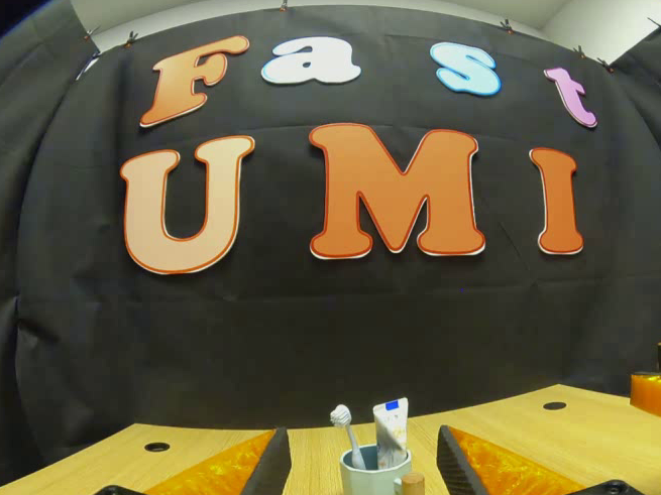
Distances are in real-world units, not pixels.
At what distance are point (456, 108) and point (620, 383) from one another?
0.890 metres

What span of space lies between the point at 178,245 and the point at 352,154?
1.208ft

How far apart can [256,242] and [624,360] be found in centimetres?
93.6

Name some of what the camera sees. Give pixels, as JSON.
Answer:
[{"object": "white toothbrush", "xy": [344, 420]}]

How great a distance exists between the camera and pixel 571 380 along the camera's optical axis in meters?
0.552

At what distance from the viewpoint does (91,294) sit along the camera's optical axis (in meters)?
0.511

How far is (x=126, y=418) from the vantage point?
463mm

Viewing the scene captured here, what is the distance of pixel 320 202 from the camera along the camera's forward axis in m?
0.574

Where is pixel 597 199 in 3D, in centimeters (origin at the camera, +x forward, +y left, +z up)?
(60.8, -66.6, 17.5)

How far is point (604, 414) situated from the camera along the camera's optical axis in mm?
327

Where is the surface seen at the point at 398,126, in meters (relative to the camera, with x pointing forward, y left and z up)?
(0.605, -0.129, 0.283)

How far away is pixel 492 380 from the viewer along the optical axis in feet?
1.819

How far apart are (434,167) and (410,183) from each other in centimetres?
6.8

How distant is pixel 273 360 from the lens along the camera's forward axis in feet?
1.725

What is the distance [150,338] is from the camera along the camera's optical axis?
1.673ft
